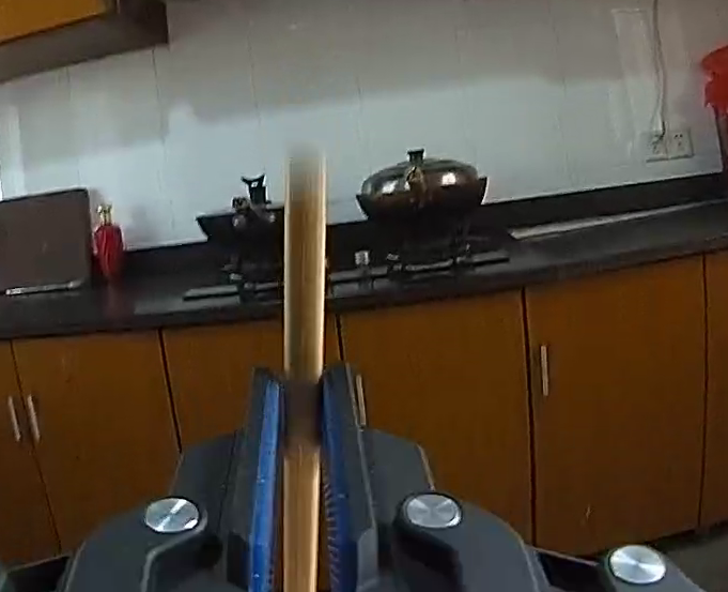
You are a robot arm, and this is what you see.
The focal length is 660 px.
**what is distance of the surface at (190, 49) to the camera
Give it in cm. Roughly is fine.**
About 183 cm.

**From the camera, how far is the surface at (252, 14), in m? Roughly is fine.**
1.80 m or so.

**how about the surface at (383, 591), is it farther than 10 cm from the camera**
No

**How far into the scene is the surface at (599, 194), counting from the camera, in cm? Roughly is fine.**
Maybe 183 cm.

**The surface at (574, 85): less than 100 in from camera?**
Yes

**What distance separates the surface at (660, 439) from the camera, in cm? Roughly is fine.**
Looks like 136 cm.

